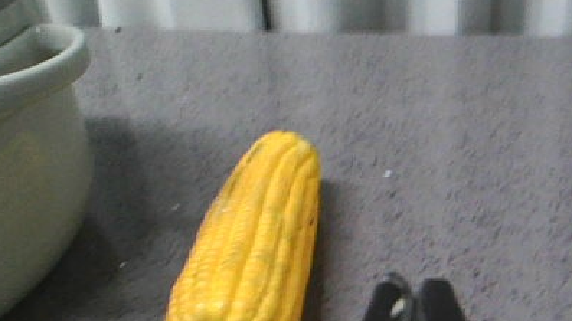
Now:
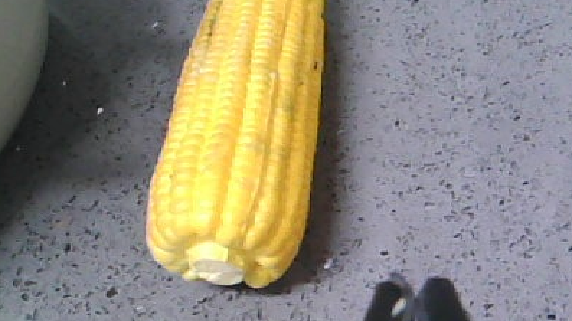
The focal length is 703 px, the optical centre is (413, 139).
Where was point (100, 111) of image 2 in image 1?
[122, 265]
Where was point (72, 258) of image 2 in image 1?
out of view
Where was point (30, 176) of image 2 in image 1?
[56, 311]
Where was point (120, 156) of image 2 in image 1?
[136, 296]
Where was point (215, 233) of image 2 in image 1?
[225, 317]
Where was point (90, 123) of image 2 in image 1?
[112, 273]
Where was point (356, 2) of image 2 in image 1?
[344, 195]
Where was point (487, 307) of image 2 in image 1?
out of view
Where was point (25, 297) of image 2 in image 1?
out of view
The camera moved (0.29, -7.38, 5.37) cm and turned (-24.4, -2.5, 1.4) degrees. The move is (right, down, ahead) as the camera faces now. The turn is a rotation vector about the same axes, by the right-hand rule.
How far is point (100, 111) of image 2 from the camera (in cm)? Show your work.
In image 1: (122, 265)
Lens distortion: small
Corrected for the turn = (122, 265) rotated by (24.4, 2.5, -1.4) degrees = (153, -32)
Shift in y = -32 - 111 = -143 px
Pixels from centre = -32 - 139 = -171 px
Depth = (focal length × move down - pixels from centre × move ahead) / shift = (703 × (-7.38) - (-171) × 5.37) / (-143) = (-5188.14 - (-918.27)) / (-143) = -4269.87 / (-143) = 29.9 cm
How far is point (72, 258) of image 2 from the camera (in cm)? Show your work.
In image 1: out of view, so can't triangulate
Estimated depth ≈ 25.4 cm
